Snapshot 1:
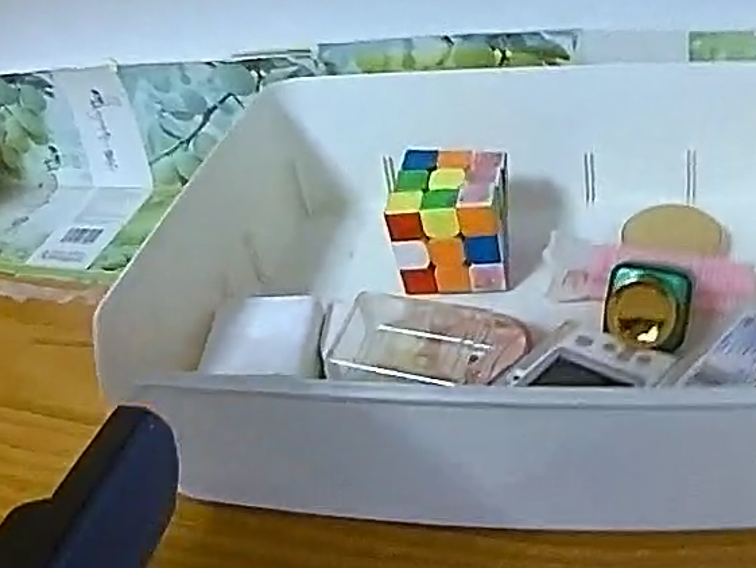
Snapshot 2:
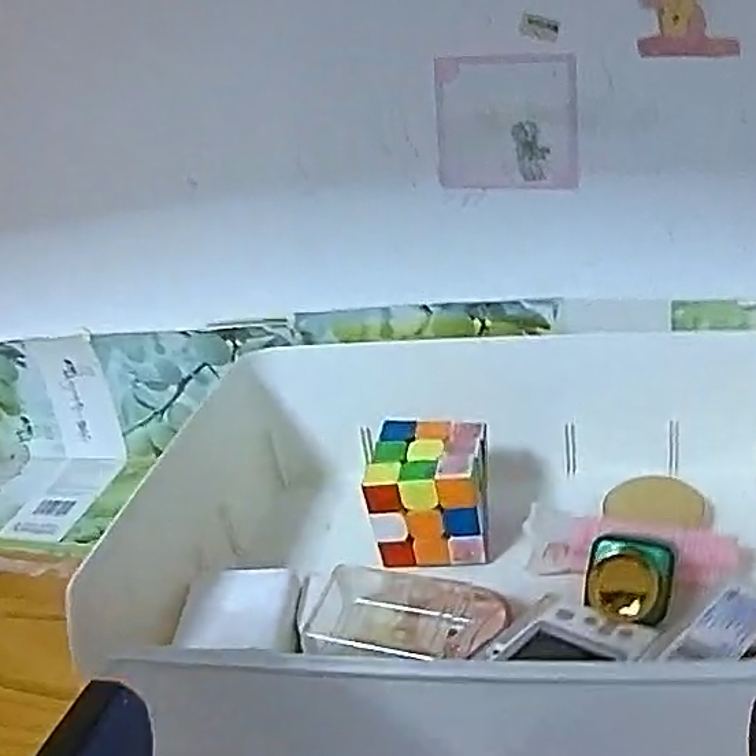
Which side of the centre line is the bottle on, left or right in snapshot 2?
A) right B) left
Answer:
A
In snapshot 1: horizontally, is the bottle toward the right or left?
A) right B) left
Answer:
A
